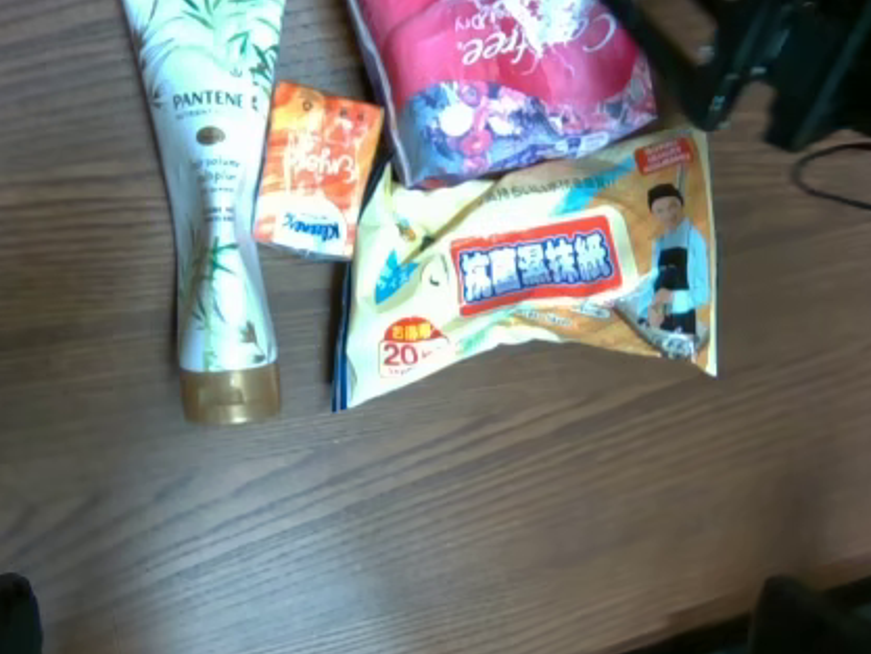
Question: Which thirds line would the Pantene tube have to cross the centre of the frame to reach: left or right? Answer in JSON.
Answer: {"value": "right"}

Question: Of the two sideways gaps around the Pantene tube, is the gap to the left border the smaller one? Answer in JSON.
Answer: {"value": "yes"}

